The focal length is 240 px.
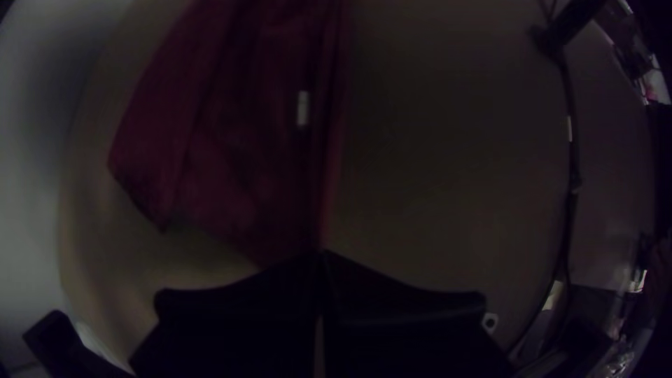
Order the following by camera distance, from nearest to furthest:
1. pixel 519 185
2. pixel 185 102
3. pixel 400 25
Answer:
pixel 519 185
pixel 400 25
pixel 185 102

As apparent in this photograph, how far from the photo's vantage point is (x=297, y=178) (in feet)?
0.559

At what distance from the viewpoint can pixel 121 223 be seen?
21.6 cm

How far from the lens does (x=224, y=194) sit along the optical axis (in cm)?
18.1

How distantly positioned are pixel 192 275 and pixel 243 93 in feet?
0.549

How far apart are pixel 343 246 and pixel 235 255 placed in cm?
8.4

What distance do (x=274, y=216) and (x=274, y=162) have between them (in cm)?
4.0

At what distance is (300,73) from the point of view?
0.568ft

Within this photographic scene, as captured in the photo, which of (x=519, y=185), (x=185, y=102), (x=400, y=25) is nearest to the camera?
(x=519, y=185)

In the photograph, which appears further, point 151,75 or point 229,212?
point 151,75

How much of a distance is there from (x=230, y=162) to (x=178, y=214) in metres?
0.071

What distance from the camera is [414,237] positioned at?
6.25 inches

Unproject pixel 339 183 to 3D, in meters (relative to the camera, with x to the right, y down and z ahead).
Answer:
(0.014, -0.007, 0.171)

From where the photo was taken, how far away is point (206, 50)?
0.643ft

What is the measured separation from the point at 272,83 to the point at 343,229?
0.126 meters

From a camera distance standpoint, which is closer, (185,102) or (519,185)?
(519,185)

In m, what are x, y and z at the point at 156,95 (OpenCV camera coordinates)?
(-0.182, -0.110, 0.209)

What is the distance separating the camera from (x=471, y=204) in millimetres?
152

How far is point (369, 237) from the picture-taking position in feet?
0.540

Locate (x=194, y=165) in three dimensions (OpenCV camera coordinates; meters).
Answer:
(-0.108, -0.024, 0.189)

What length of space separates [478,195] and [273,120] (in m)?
0.165

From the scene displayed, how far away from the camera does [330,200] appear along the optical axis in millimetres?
170

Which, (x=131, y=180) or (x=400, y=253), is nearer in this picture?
(x=400, y=253)
